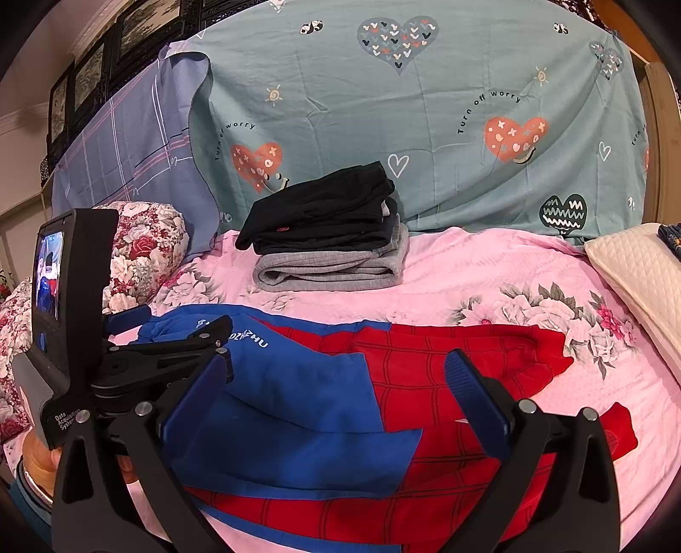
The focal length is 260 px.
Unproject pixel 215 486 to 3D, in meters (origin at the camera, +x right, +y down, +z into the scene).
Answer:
(-0.109, 0.188, 0.163)

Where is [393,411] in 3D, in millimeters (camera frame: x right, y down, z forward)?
(51, 121, 214)

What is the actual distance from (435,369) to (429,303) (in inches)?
5.01

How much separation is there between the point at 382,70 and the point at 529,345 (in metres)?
0.543

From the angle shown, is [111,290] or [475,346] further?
[111,290]

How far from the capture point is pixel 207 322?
0.354m

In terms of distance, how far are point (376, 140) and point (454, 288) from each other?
33.0cm

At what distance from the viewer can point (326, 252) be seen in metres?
0.419

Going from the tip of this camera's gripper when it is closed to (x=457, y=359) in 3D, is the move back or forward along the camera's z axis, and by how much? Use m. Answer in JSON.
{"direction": "back", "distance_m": 0.028}

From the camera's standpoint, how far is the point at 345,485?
0.172 meters

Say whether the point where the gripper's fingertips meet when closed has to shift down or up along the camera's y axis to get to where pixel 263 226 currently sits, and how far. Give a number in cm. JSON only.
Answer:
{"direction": "up", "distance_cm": 12.4}

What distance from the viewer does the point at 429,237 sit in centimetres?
49.7

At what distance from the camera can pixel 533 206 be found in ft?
1.511

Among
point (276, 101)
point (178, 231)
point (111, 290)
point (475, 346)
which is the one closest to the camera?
point (475, 346)

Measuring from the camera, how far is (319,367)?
0.284m

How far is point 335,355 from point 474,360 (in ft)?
0.543

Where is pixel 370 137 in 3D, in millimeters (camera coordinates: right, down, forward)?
(70, -289, 484)

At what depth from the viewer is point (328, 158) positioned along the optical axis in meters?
0.534

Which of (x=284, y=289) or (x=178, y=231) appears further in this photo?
(x=178, y=231)

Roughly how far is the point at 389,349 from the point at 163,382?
24.1cm

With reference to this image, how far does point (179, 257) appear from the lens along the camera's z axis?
59.6 cm

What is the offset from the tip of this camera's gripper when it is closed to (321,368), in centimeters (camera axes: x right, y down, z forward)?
(-1.7, 6.4, 15.2)

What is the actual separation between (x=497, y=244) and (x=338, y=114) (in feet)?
1.377

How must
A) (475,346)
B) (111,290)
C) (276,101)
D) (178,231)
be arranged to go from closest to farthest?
(475,346)
(111,290)
(276,101)
(178,231)

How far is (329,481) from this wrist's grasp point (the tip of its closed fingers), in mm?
147

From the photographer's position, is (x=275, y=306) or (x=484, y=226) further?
(x=484, y=226)

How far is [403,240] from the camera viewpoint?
472 mm
